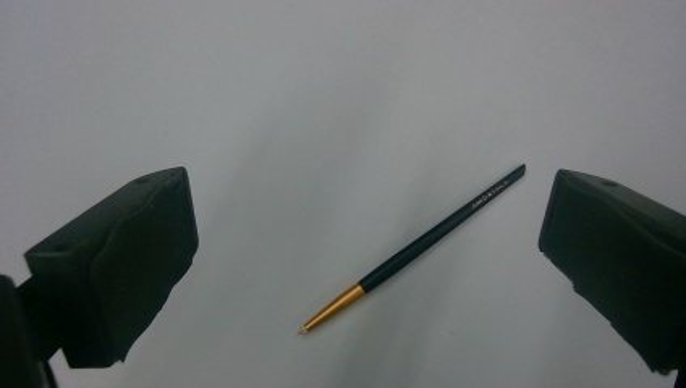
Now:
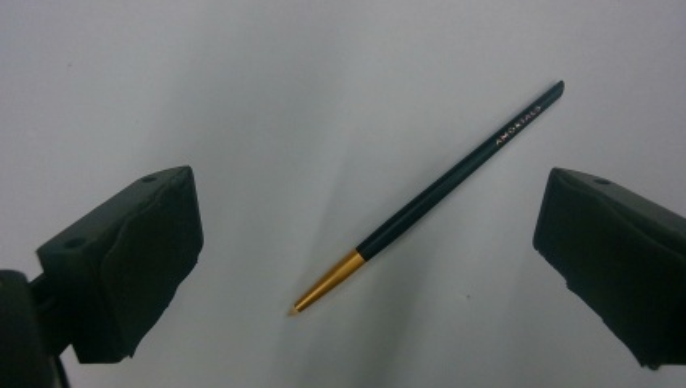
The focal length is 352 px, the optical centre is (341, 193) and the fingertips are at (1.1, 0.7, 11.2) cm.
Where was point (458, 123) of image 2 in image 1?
[444, 190]
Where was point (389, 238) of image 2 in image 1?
[387, 274]
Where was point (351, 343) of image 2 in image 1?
[350, 365]
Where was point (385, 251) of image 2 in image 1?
[384, 285]
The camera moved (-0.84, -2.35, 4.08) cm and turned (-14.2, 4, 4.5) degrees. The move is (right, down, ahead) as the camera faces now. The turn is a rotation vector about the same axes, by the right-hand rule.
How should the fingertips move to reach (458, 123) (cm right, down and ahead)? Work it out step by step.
In image 1: (444, 190)
Lens distortion: small
With the camera's turn undone = (444, 190) rotated by (14.2, -4, -4.5) degrees = (417, 94)
Shift in x = 417 - 458 = -41 px
Pixels from centre = 417 - 341 = 76 px
Depth = (focal length * move right - pixels from centre * move ahead) / shift = (352 * (-0.84) - 76 * 4.08) / (-41) = (-295.68 - 310.08) / (-41) = -605.76 / (-41) = 14.8 cm
Right of the camera = (x - centre x) * depth / focal length = (458 - 341) * 14.8 / 352 = 4.9 cm
Down from the camera = (y - centre y) * depth / focal length = (123 - 193) * 14.8 / 352 = -2.9 cm
From the fingertips = (right, down, depth) - fingertips = (4.9, -2.9, 14.8) - (1.1, 0.7, 11.2) = (3.8, -3.6, 3.6) cm
Would closing now pinch that exact spot? no
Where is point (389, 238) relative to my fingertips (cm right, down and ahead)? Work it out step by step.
In image 1: (387, 274)
Lens distortion: small
With the camera's turn undone = (387, 274) rotated by (14.2, -4, -4.5) degrees = (364, 182)
Shift in y = 182 - 238 = -56 px
Pixels from centre = 182 - 193 = -11 px
Depth = (focal length * move down - pixels from centre * move ahead) / shift = (352 * (-2.35) - (-11) * 4.08) / (-56) = (-827.2 - (-44.88)) / (-56) = -782.32 / (-56) = 14.0 cm
Right of the camera = (x - centre x) * depth / focal length = (389 - 341) * 14.0 / 352 = 1.9 cm
Down from the camera = (y - centre y) * depth / focal length = (238 - 193) * 14.0 / 352 = 1.8 cm
From the fingertips = (right, down, depth) - fingertips = (1.9, 1.8, 14.0) - (1.1, 0.7, 11.2) = (0.8, 1.1, 2.8) cm
Would closing now pinch that exact spot? no
